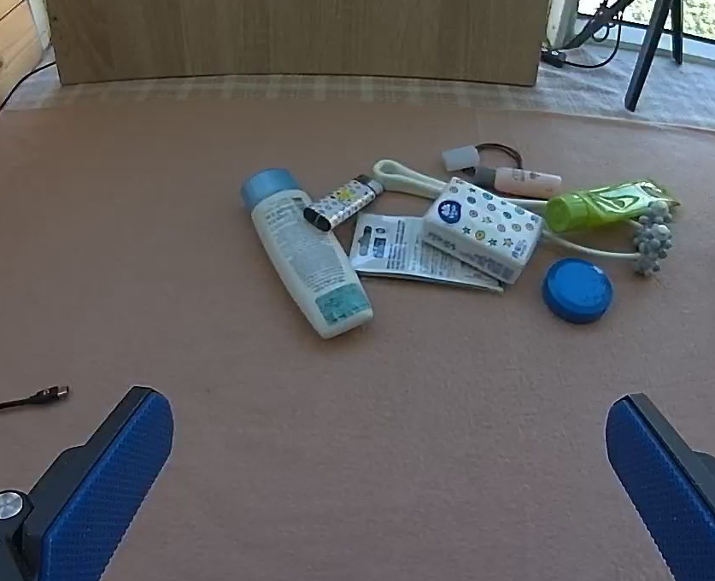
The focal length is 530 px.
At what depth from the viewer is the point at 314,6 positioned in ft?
1.536

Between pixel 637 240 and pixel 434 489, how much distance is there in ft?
0.787

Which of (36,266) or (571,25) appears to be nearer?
(36,266)

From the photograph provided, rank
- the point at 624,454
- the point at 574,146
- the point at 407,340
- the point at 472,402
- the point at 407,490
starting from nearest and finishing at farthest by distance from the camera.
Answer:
the point at 624,454, the point at 407,490, the point at 472,402, the point at 407,340, the point at 574,146

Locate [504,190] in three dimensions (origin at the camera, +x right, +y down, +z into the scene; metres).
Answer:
(0.119, -0.080, 0.409)

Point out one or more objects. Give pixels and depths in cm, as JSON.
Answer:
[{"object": "white lotion bottle", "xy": [308, 255], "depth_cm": 34.2}, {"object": "green tube", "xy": [610, 204], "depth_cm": 36.9}, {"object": "patterned lighter", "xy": [341, 201], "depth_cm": 37.1}, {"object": "round blue lid", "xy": [577, 290], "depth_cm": 33.8}, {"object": "dotted tissue pack", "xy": [481, 229], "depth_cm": 34.5}]

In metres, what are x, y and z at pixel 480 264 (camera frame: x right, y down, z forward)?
(0.084, -0.017, 0.353)

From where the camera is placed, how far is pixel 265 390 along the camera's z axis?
1.028ft

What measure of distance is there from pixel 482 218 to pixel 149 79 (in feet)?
1.336

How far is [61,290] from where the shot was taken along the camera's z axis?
35.3 cm

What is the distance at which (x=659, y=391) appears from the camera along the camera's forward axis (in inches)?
12.01

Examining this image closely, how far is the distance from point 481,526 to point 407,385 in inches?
3.80

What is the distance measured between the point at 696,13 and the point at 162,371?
2.588ft

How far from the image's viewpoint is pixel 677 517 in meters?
0.073

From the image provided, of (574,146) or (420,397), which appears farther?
(574,146)

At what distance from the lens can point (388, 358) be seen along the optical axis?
0.327 meters

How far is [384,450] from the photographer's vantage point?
29.1cm

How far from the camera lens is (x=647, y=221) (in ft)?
1.172
